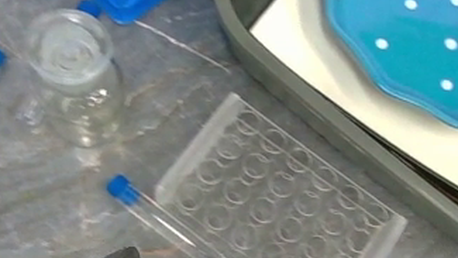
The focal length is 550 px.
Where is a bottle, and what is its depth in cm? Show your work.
Location: (79, 90)
Edges: (37, 87), (115, 68)
Apparent size = sqrt((115 - 37)^2 + (87 - 68)^2) = 80 px
Real size: about 3.7 cm
Distance = focal length * real size / apparent size = 550 * 3.7 / 80 = 25.4 cm
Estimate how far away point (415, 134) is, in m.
0.352
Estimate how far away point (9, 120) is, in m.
0.328
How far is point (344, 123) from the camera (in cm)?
31.1
